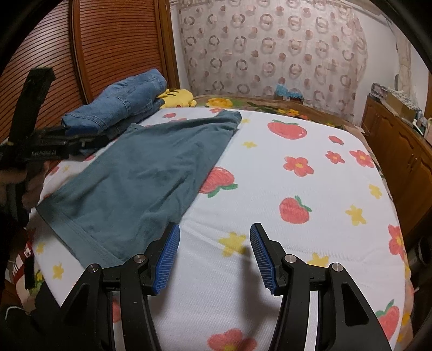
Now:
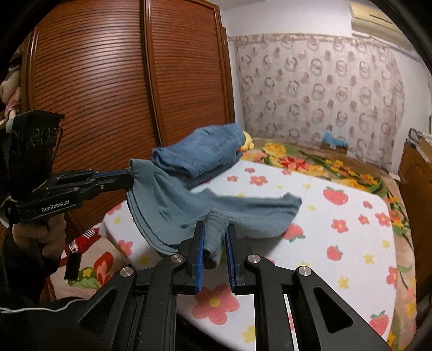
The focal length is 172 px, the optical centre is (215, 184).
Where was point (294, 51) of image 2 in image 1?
[241, 8]
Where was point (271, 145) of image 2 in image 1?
[216, 99]
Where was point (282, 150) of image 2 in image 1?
[227, 103]
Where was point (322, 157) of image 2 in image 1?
[274, 107]
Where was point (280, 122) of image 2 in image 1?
[227, 79]
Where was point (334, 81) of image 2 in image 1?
[287, 35]
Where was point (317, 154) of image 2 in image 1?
[268, 104]
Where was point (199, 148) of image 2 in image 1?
[105, 101]
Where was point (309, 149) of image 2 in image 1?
[258, 100]
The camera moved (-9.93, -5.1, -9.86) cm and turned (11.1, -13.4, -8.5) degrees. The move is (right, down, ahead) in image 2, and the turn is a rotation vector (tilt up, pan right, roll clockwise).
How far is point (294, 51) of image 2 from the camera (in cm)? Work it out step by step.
Match in image 1: (241, 8)
Lens distortion: too large to triangulate
Estimated depth ≈ 138.4 cm
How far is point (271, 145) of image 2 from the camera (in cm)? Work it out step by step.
Match in image 1: (216, 99)
Lens distortion: too large to triangulate
Estimated depth ≈ 140.0 cm
